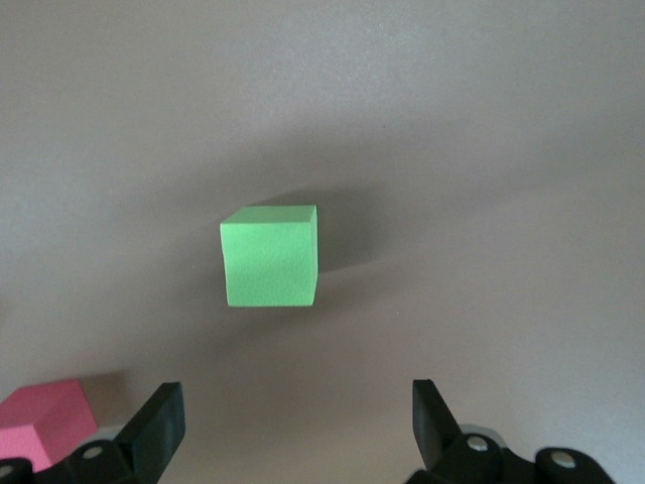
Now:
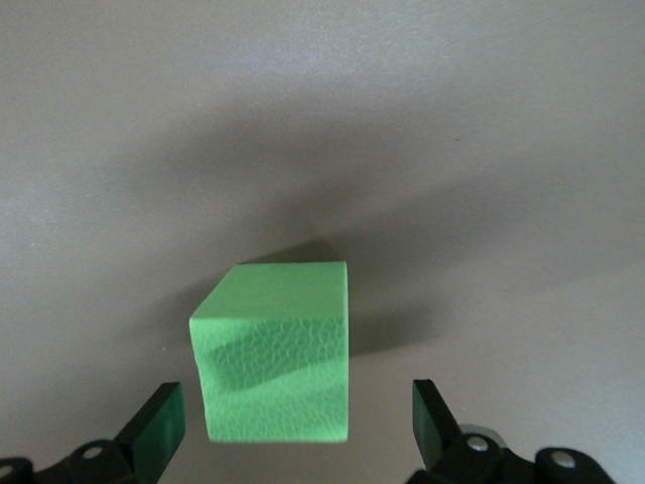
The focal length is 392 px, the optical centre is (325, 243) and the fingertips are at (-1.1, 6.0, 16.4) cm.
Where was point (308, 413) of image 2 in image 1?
[289, 286]
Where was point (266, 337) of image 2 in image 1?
[264, 235]
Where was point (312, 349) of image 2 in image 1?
[291, 243]
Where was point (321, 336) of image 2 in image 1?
[296, 234]
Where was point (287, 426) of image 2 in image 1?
[276, 295]
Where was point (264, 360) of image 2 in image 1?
[262, 250]
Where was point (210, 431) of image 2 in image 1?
[228, 299]
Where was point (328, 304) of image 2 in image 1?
[301, 219]
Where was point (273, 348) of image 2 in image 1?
[268, 242]
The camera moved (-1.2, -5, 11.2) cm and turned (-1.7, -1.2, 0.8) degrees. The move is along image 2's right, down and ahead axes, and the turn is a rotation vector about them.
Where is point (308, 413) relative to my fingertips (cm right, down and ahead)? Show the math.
Same point in image 1: (289, 286)
Lens distortion: small
Without the rotation = (289, 286) rotated by (1.7, 1.2, -0.8) degrees = (298, 275)
Parallax in y = 275 − 413 = -138 px
Pixels from centre = 275 − 243 = 32 px
Depth = (focal length × move down − pixels from centre × move ahead) / parallax = (392 × (-5) − 32 × 11.2) / (-138) = (-1960 − 358.4) / (-138) = -2318.4 / (-138) = 16.8 cm
Right of the camera = (x − centre x) × depth / focal length = (308 − 325) × 16.8 / 392 = -0.7 cm
Down from the camera = (y − centre y) × depth / focal length = (413 − 243) × 16.8 / 392 = 7.3 cm
From the fingertips = (right, down, depth) − fingertips = (-0.7, 7.3, 16.8) − (-1.1, 6.0, 16.4) = (0.4, 1.3, 0.4) cm
Between the fingers? maybe
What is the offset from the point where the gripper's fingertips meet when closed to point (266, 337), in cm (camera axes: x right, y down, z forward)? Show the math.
Same point in image 1: (264, 235)
Lens distortion: small
Without the rotation = (264, 235) rotated by (1.7, 1.2, -0.8) degrees = (272, 224)
Parallax in y = 224 − 337 = -113 px
Pixels from centre = 224 − 243 = -19 px
Depth = (focal length × move down − pixels from centre × move ahead) / parallax = (392 × (-5) − (-19) × 11.2) / (-113) = (-1960 − (-212.8)) / (-113) = -1747.2 / (-113) = 15.5 cm
Right of the camera = (x − centre x) × depth / focal length = (266 − 325) × 15.5 / 392 = -2.3 cm
Down from the camera = (y − centre y) × depth / focal length = (337 − 243) × 15.5 / 392 = 3.7 cm
From the fingertips = (right, down, depth) − fingertips = (-2.3, 3.7, 15.5) − (-1.1, 6.0, 16.4) = (-1.2, -2.3, -0.9) cm
Between the fingers? no
